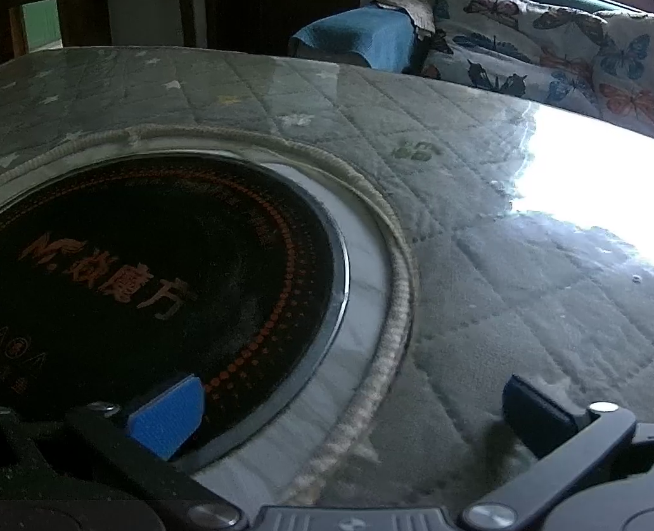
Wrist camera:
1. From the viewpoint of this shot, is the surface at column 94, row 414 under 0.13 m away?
yes
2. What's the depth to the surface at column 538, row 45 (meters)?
about 1.335 m
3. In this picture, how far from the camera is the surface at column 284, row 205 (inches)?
about 10.0 in
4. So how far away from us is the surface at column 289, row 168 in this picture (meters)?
about 0.286 m
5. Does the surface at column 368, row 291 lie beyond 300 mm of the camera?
no
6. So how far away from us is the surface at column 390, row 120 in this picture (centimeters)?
about 34.1 cm
